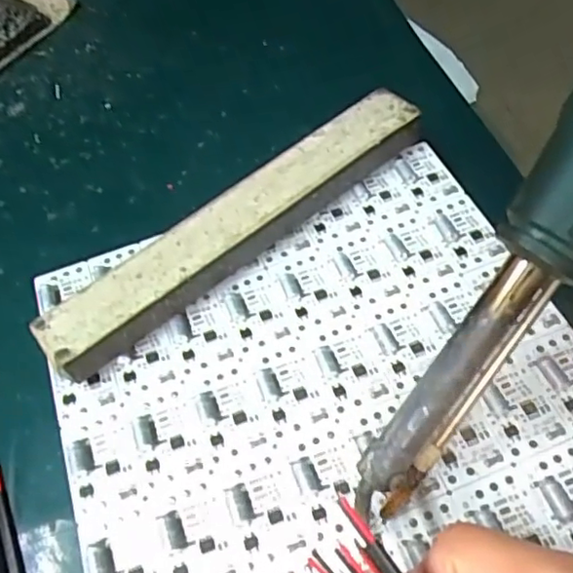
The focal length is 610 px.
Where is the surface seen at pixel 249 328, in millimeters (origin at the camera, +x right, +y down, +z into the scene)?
(-16, 18, 264)

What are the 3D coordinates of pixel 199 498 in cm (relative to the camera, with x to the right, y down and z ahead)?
(-3.2, 7.8, 22.5)

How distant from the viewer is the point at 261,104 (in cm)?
38.5

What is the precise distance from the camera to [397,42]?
0.414 metres

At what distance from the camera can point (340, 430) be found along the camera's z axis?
0.770 ft

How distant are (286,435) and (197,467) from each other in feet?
0.117

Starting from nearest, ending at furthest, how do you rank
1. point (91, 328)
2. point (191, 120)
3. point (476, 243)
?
point (91, 328)
point (476, 243)
point (191, 120)

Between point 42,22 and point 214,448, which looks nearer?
point 214,448

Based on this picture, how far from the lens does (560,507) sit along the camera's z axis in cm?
20.6

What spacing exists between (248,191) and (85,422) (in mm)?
120

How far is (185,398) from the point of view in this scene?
0.248 m

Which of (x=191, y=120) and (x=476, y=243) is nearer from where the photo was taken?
(x=476, y=243)

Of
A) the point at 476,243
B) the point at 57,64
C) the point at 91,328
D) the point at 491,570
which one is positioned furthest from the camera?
the point at 57,64

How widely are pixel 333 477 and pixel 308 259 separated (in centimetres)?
10.0

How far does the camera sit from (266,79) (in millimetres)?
397

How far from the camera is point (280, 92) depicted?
1.288 ft

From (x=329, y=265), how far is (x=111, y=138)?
17.9cm

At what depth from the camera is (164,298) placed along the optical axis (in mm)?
251

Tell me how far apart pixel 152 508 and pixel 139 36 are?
34.7cm

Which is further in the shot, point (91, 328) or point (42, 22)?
point (42, 22)

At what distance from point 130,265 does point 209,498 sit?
10.0cm

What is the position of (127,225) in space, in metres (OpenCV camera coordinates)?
(-0.088, -0.034, 0.339)

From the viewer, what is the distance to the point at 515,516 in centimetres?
21.1
